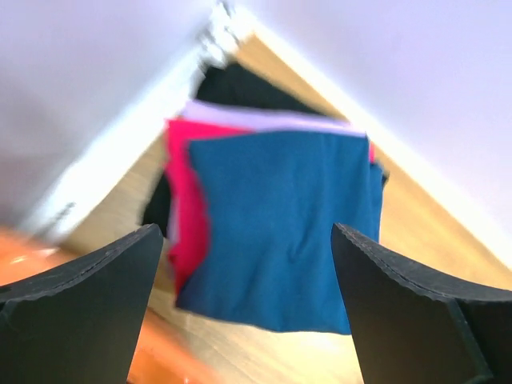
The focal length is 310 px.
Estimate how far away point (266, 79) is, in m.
0.427
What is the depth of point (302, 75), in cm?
47.5
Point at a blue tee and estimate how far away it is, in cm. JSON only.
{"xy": [288, 225], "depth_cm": 32.6}
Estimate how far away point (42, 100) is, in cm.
24.0
